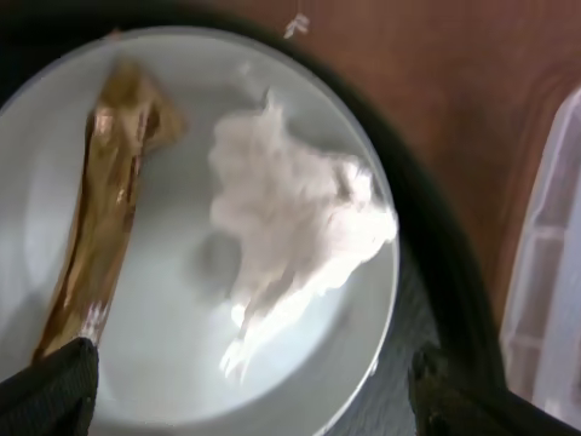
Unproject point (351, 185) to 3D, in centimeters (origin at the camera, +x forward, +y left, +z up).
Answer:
(16.8, -2.5, 1.3)

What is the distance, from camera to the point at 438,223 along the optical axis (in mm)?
171

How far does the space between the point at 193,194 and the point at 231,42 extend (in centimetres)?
7.0

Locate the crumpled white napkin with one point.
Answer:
(291,224)

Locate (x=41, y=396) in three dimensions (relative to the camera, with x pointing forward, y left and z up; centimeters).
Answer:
(6.7, 4.5, -3.3)

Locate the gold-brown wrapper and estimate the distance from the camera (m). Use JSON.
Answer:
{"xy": [103, 230], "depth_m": 0.161}

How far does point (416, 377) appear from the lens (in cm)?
9.4

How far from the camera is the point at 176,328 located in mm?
176

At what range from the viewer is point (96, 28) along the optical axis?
0.18m

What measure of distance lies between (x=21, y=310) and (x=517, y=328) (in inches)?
8.61

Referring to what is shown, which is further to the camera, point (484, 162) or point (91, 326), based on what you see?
point (484, 162)

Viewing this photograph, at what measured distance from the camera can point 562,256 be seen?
16.4 cm

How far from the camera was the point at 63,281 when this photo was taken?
0.16 m

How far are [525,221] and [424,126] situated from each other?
61mm

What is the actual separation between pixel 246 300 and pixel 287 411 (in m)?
0.05

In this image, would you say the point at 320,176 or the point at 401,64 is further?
the point at 401,64

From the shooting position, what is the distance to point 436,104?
0.19 meters

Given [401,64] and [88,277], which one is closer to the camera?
[88,277]

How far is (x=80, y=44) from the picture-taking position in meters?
0.18

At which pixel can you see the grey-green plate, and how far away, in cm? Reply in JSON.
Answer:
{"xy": [170, 315], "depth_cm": 17.6}
